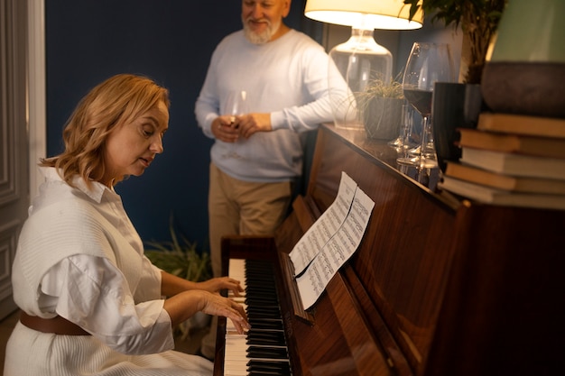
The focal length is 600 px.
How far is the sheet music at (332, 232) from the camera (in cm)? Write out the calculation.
Opposite edges: (370, 198), (301, 305)
Actual size ≈ 32.7 cm
Size in pixels = √((370 - 301)² + (305 - 198)²) = 127 px
Distance = focal length · actual size / size in pixels = 600 · 32.7 / 127 = 154.5 cm
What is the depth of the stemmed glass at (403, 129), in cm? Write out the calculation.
Opposite edges: (409, 104), (393, 147)
Actual size ≈ 13.5 cm
Size in pixels = √((409 - 393)² + (147 - 104)²) = 46 px
Distance = focal length · actual size / size in pixels = 600 · 13.5 / 46 = 176.1 cm
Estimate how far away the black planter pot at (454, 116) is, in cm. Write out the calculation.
Opposite edges: (444, 82), (444, 171)
Actual size ≈ 16.4 cm
Size in pixels = 171 - 82 = 89 px
Distance = focal length · actual size / size in pixels = 600 · 16.4 / 89 = 110.6 cm
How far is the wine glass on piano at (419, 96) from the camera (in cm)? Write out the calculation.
Opposite edges: (433, 42), (417, 165)
Actual size ≈ 29.8 cm
Size in pixels = √((433 - 417)² + (165 - 42)²) = 124 px
Distance = focal length · actual size / size in pixels = 600 · 29.8 / 124 = 144.2 cm
